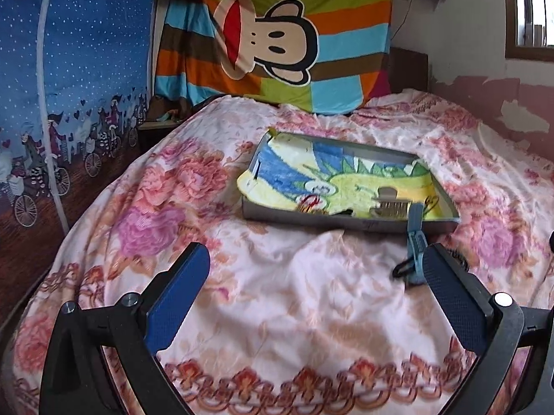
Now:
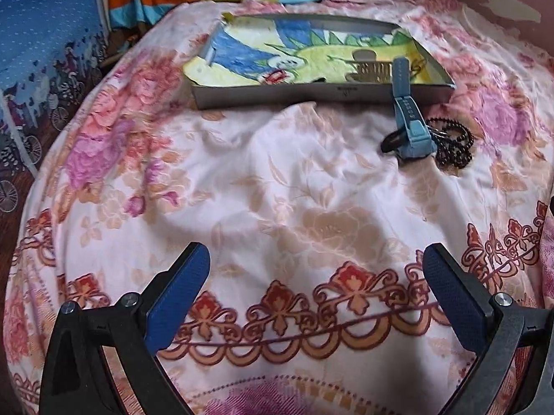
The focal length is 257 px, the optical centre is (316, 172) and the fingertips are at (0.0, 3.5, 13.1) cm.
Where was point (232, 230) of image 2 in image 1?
[275, 328]
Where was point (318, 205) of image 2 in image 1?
[341, 317]
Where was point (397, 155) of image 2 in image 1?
[405, 280]
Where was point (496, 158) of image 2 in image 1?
[487, 281]
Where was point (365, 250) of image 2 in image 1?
[374, 350]
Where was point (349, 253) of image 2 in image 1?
[363, 351]
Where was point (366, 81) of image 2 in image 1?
[387, 216]
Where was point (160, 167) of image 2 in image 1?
[213, 265]
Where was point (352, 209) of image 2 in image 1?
[367, 323]
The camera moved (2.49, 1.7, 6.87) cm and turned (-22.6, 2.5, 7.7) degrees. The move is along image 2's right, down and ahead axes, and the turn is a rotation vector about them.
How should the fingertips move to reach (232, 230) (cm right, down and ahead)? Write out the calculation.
Same point in image 1: (275, 328)
Lens distortion: large, but it has little effect on this depth
Without the rotation = (275, 328) rotated by (22.6, -2.5, -7.7) degrees = (282, 216)
Parallax in x = 282 - 232 = 50 px
Pixels from centre = 282 - 316 = -34 px
Depth = (focal length · move right - pixels from centre · move ahead) / parallax = (257 · 2.49 - (-34) · 6.87) / 50 = (639.93 - (-233.58)) / 50 = 873.51 / 50 = 17.5 cm
Right of the camera ≈ -6.1 cm
Down from the camera ≈ 4.2 cm
From the fingertips = (right, down, depth) - fingertips = (-6.1, 4.2, 17.5) - (0.0, 3.5, 13.1) = (-6.1, 0.7, 4.4) cm
Between the fingers? no
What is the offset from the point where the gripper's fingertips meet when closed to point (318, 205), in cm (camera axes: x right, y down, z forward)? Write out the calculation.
Same point in image 1: (341, 317)
Lens distortion: too large to triangulate
Depth ≈ 18.8 cm
Right of the camera = (x - centre x) · depth / focal length = (318 - 316) · 18.8 / 257 = 0.1 cm
Down from the camera = (y - centre y) · depth / focal length = (205 - 172) · 18.8 / 257 = 2.4 cm
From the fingertips = (right, down, depth) - fingertips = (0.1, 2.4, 18.8) - (0.0, 3.5, 13.1) = (0.1, -1.1, 5.7) cm
Between the fingers? no
